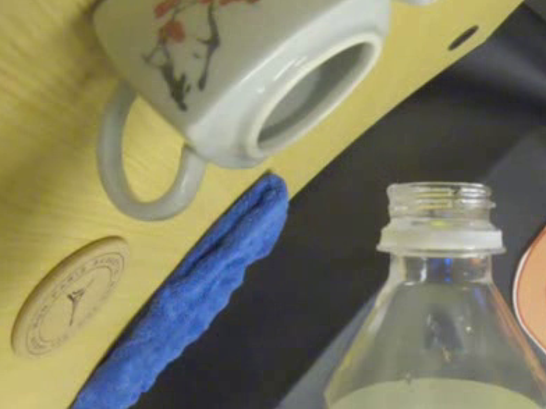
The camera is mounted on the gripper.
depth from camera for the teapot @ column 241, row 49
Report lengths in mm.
85
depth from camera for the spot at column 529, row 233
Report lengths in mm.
693
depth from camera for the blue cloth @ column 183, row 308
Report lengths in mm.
457
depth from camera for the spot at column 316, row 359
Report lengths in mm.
599
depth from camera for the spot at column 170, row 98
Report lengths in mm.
92
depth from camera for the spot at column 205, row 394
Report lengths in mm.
583
